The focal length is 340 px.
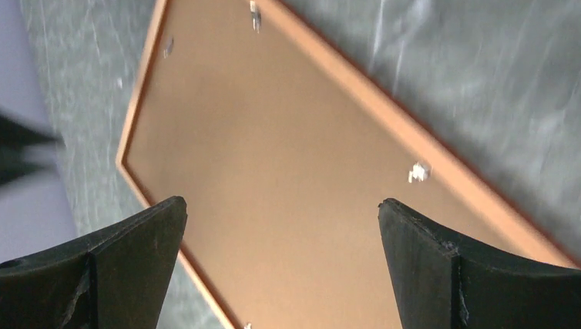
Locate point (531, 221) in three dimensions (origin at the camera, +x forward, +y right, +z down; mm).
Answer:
(202, 148, 35)

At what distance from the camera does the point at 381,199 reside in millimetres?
261

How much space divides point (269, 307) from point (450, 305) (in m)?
0.326

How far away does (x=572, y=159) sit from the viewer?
184 mm

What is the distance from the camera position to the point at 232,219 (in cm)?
38.0

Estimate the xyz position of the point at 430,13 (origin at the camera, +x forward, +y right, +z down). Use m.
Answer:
(0.211, 0.090, -0.097)

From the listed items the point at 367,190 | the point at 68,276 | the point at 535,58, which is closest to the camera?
the point at 68,276

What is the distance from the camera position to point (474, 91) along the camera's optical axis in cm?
20.6

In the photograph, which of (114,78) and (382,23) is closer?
(382,23)

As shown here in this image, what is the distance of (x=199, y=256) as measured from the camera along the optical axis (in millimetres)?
441

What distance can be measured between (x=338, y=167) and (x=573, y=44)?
167 millimetres

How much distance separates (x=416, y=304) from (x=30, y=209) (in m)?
0.793

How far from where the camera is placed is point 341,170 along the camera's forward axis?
27.8cm

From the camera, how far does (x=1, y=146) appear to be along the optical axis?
1.113 ft

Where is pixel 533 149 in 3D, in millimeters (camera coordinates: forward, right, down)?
(194, 144, -9)

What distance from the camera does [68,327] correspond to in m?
0.073

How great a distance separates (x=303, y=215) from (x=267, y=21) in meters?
0.176

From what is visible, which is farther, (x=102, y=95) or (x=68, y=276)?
(x=102, y=95)

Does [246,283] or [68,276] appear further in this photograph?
[246,283]

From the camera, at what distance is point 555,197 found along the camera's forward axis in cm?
19.2

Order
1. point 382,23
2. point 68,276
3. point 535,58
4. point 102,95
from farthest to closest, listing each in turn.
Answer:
1. point 102,95
2. point 382,23
3. point 535,58
4. point 68,276

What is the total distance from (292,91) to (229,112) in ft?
0.276

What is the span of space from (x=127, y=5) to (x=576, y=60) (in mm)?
454
